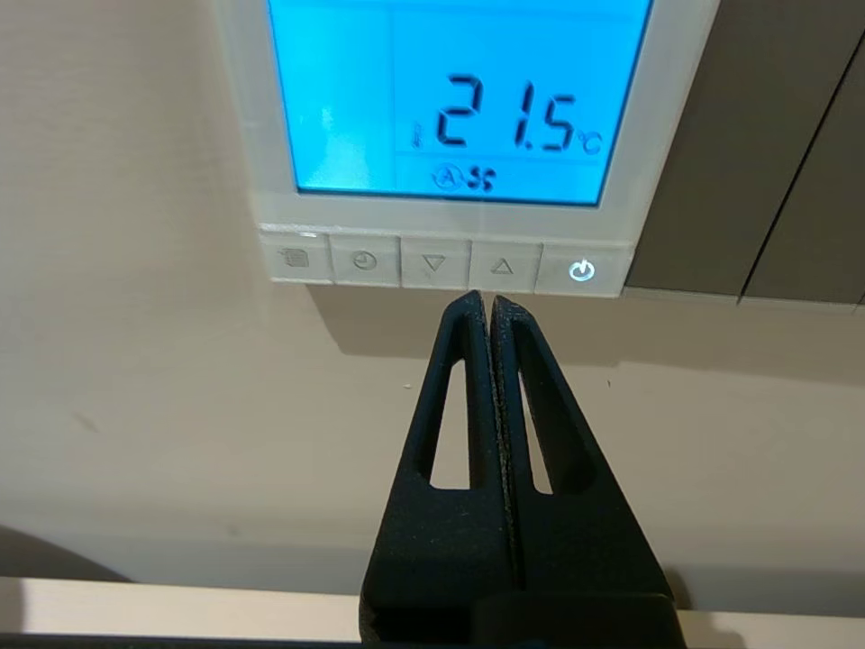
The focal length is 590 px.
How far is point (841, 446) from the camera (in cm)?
21.5
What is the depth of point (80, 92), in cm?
12.9
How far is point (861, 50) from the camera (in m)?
0.105
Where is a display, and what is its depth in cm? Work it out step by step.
Location: (457, 95)
Edges: (283, 102), (623, 102)
Size in pixels = 623 - 283 = 340 px
Actual size ~ 6.5 cm
Depth = focal length * actual size / size in pixels = 590 * 6.5 / 340 = 11.3 cm
